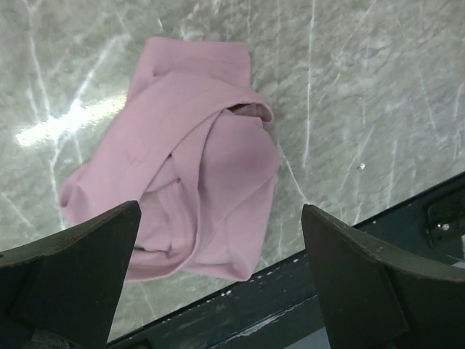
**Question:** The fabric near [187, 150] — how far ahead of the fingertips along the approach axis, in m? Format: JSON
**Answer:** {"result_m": 0.101}

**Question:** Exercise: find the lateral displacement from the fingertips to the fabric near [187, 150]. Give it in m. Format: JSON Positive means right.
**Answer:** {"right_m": -0.035}

